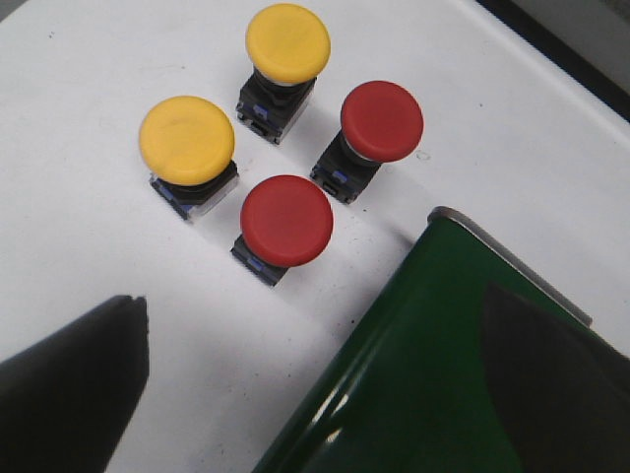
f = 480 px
If the yellow button at column 187, row 133 slides right in the image, does the sideways gap between it and the red button at column 285, row 212 get smaller? Yes.
Reading the objects left to right like words in a sentence, does the yellow button at column 187, row 133 come after or before the red button at column 285, row 212? Before.
